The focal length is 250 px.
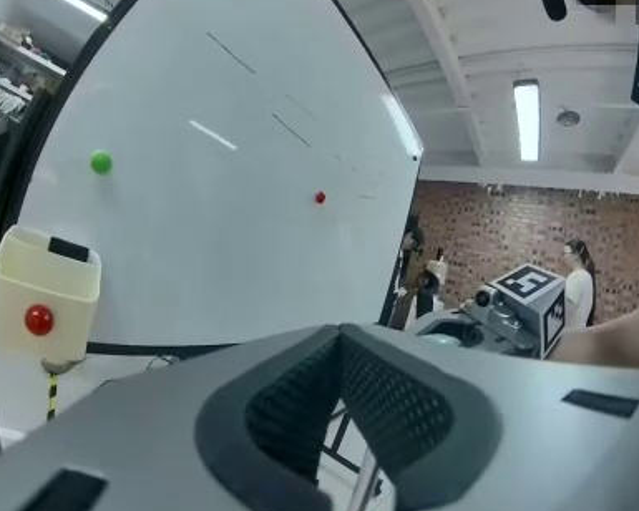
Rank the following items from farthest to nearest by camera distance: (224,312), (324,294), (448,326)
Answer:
(324,294)
(224,312)
(448,326)

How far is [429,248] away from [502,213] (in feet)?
4.199

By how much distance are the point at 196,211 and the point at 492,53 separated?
2.893 meters

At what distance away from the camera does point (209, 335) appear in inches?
22.31

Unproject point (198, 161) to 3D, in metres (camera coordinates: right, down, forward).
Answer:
(-0.235, -0.169, 0.432)

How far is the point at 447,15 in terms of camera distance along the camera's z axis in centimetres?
138.0

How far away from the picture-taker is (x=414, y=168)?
1272 millimetres

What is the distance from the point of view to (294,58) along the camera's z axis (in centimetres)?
50.5

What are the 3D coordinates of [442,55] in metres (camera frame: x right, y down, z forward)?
(1.125, -1.787, 1.645)

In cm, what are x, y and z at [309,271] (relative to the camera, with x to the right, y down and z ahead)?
(-3.1, 4.9, 78.3)

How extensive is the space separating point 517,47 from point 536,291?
2.755 meters

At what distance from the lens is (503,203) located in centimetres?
320.3

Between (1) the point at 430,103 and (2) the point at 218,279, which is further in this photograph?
(1) the point at 430,103

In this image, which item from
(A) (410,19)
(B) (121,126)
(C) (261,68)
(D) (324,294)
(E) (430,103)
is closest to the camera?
(B) (121,126)

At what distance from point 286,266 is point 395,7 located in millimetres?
2484

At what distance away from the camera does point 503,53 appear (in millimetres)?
1529

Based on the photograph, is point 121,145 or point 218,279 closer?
point 121,145

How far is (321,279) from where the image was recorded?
33.14 inches

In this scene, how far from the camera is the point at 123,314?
1.336 ft

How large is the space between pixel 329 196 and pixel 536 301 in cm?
63.3

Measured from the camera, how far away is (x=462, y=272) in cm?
350.4

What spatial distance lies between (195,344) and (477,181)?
431.2 cm

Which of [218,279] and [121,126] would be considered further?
[218,279]
